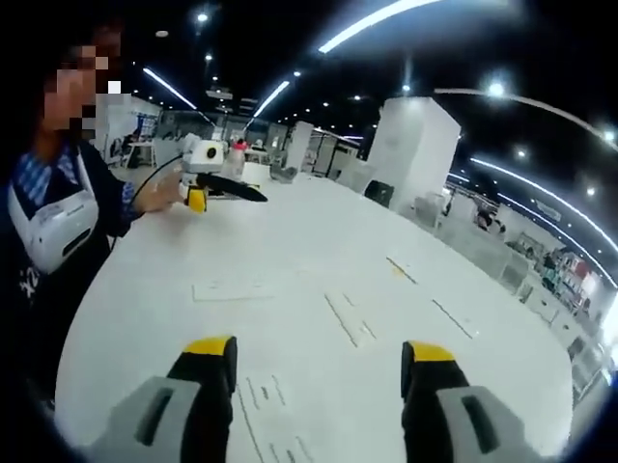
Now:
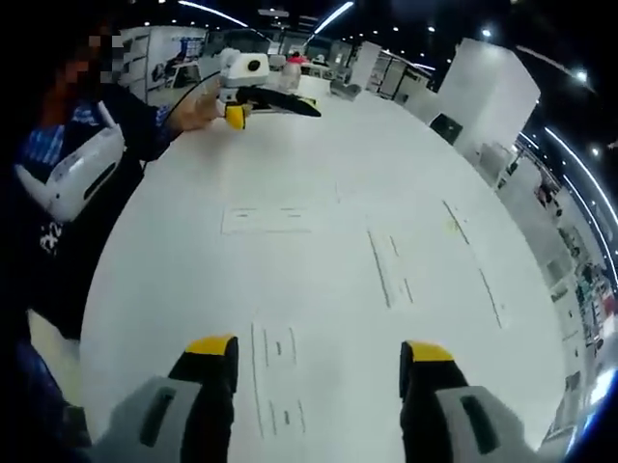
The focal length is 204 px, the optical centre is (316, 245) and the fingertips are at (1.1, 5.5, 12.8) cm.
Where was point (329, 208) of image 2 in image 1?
[287, 278]
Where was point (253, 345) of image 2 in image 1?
[240, 393]
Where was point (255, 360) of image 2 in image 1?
[244, 405]
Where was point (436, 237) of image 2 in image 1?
[385, 285]
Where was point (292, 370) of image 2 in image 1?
[284, 411]
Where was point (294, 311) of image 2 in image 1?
[273, 361]
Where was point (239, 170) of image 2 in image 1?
[203, 248]
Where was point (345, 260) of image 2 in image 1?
[308, 317]
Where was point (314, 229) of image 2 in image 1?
[277, 295]
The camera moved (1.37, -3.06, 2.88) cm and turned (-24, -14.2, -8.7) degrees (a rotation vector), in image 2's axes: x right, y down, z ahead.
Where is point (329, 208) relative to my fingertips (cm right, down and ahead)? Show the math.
In image 1: (287, 278)
Lens distortion: small
With the camera's turn undone = (287, 278) rotated by (24, 14.2, 8.7) degrees = (340, 190)
Parallax in y = 190 - 208 = -18 px
Pixels from centre = 190 - 245 = -55 px
Depth = (focal length * move down - pixels from centre * move ahead) / parallax = (204 * (-3.06) - (-55) * 2.88) / (-18) = (-624.24 - (-158.4)) / (-18) = -465.84 / (-18) = 25.9 cm
Right of the camera = (x - centre x) * depth / focal length = (329 - 316) * 25.9 / 204 = 1.7 cm
Down from the camera = (y - centre y) * depth / focal length = (208 - 245) * 25.9 / 204 = -4.7 cm
Offset = (right, down, depth) - fingertips = (1.7, -4.7, 25.9) - (1.1, 5.5, 12.8) = (0.6, -10.2, 13.1) cm
Between the fingers? no
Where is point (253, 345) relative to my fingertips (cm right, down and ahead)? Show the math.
In image 1: (240, 393)
Lens distortion: too large to triangulate
Depth by eye: about 14.2 cm
Right of the camera: about -5.0 cm
Down from the camera: about 8.0 cm
Offset = (right, down, depth) - fingertips = (-5.0, 8.0, 14.2) - (1.1, 5.5, 12.8) = (-6.1, 2.5, 1.4) cm
Between the fingers? no
